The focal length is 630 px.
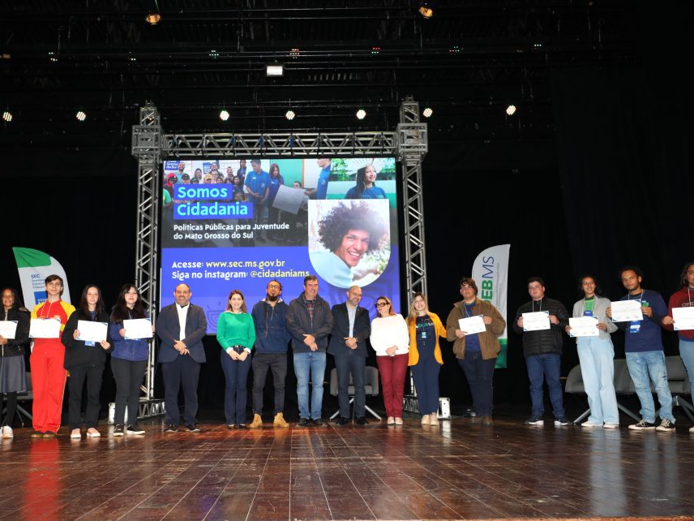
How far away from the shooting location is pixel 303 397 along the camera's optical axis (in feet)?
19.9

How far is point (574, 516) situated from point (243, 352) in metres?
4.15

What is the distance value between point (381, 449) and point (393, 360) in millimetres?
2037

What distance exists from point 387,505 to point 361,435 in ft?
9.14

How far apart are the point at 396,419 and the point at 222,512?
3938mm

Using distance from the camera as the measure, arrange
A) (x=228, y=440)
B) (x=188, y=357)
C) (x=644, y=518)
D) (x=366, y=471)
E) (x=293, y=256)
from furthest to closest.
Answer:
(x=293, y=256) > (x=188, y=357) > (x=228, y=440) > (x=366, y=471) > (x=644, y=518)

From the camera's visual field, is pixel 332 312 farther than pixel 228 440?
Yes

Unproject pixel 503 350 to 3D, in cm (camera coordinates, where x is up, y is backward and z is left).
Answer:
(-126, -890, -220)

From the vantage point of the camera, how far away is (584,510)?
2.13 metres

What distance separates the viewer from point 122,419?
523 cm

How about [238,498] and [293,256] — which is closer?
[238,498]

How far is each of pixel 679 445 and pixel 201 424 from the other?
175 inches

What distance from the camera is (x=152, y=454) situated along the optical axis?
382cm

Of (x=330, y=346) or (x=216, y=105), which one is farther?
(x=216, y=105)

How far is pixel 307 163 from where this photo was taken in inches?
312

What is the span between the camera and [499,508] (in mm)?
2185

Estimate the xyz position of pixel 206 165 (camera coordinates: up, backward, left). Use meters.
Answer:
(1.18, -7.77, 1.75)

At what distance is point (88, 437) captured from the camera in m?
5.03

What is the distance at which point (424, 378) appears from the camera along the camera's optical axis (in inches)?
239

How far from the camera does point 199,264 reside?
7570 millimetres

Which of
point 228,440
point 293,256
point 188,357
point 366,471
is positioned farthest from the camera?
point 293,256

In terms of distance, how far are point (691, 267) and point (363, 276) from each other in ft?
11.9

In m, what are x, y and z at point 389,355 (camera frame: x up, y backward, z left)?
(-0.89, -5.93, -0.40)
